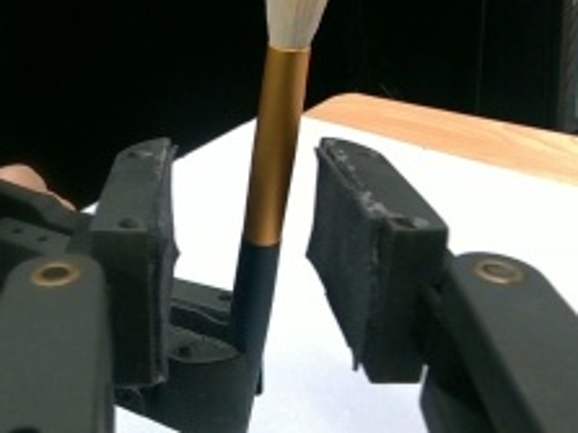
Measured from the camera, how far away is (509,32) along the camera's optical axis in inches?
56.41

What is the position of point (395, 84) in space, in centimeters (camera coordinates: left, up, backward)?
(-28.7, 36.7, -160.7)

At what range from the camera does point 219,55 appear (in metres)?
1.320

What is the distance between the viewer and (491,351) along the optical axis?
0.066 meters

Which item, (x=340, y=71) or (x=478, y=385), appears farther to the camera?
(x=340, y=71)

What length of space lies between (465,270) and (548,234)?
32.3 cm

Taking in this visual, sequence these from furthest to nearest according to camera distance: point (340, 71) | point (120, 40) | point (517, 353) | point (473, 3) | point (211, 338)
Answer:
point (340, 71) → point (473, 3) → point (120, 40) → point (211, 338) → point (517, 353)

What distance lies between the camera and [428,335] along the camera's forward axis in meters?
0.084

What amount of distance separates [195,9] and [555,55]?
2.888 ft

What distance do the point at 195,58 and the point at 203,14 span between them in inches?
3.93

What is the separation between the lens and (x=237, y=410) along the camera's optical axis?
0.121m

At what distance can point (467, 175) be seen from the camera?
1.463 feet

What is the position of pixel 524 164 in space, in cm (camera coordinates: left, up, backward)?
(-18.4, 4.2, -47.4)

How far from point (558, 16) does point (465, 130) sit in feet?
3.465

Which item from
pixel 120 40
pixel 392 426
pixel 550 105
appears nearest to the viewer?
pixel 392 426

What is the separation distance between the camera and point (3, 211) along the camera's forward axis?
0.549 ft

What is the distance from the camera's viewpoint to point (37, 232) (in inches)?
6.24

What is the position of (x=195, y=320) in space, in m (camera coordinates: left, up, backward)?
(0.022, -0.024, -0.128)

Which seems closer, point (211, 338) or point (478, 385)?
point (478, 385)

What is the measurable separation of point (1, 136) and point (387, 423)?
0.960 meters

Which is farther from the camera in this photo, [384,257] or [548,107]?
[548,107]

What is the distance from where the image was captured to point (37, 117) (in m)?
1.037
